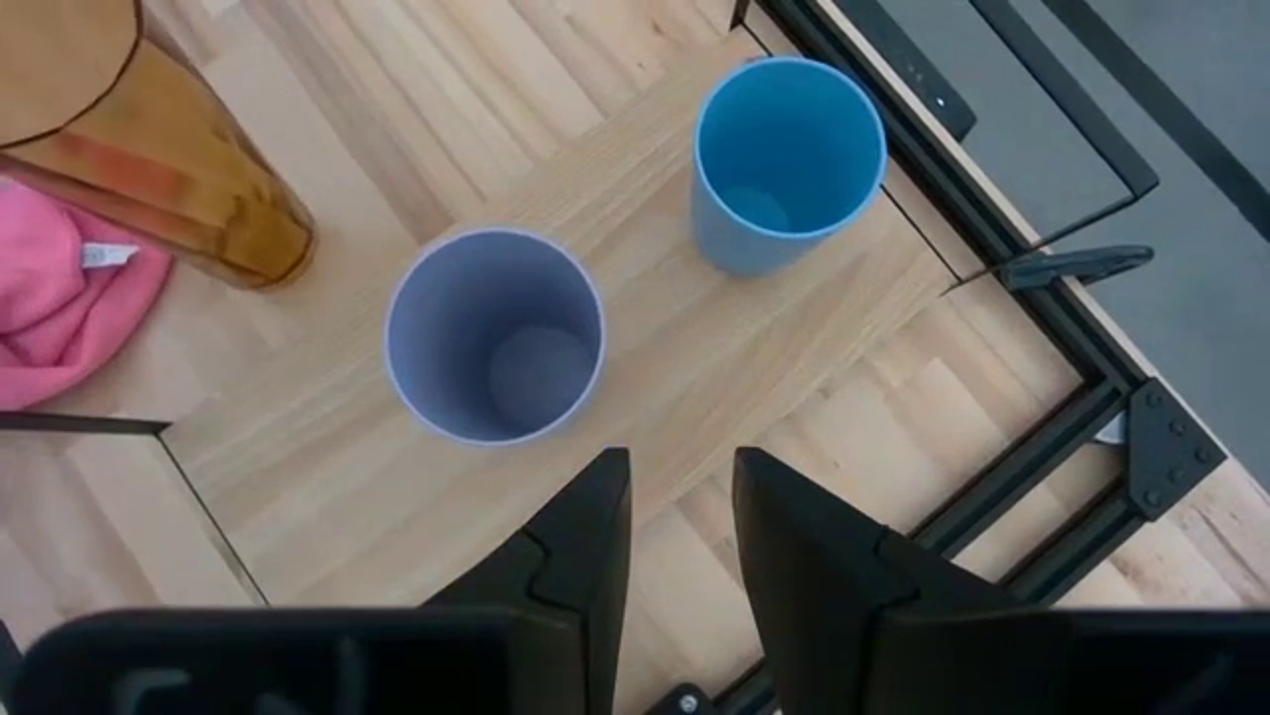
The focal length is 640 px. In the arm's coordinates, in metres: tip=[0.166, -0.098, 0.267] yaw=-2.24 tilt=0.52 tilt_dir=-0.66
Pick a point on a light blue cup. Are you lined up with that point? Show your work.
Light blue cup: at (790, 161)
Where the gripper would land: (654, 467)
Error right in the picture ≈ 0.068 m
Error up in the picture ≈ 0.154 m
Picture right, in the arm's axes = (cos(yaw), sin(yaw)) = (cos(-2.24), sin(-2.24)) = (-0.620, -0.784)
Picture up, in the arm's axes = (-sin(yaw), cos(yaw)) = (0.784, -0.620)
Move = error right · picture right + error up · picture up = 0.068 · (-0.620, -0.784) + 0.154 · (0.784, -0.620) = (0.079, -0.149) m
Goal = tip + move = (0.166, -0.098) + (0.079, -0.149) = (0.245, -0.247) m
Distance to move = √(0.079² + (-0.149)²) = 0.169 m
Lined up (within 0.02 m)? 0.169 ≥ 0.02, so no
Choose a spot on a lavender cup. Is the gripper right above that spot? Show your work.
Lavender cup: at (493, 340)
Where the gripper would land: (654, 467)
Error right in the picture ≈ -0.085 m
Error up in the picture ≈ 0.065 m
Picture right, in the arm's axes = (cos(yaw), sin(yaw)) = (cos(-2.24), sin(-2.24)) = (-0.620, -0.784)
Picture up, in the arm's axes = (-sin(yaw), cos(yaw)) = (0.784, -0.620)
Move = error right · picture right + error up · picture up = -0.085 · (-0.620, -0.784) + 0.065 · (0.784, -0.620) = (0.104, 0.026) m
Goal = tip + move = (0.166, -0.098) + (0.104, 0.026) = (0.270, -0.072) m
Distance to move = √(0.104² + 0.026²) = 0.107 m
Lined up (within 0.02 m)? 0.107 ≥ 0.02, so no
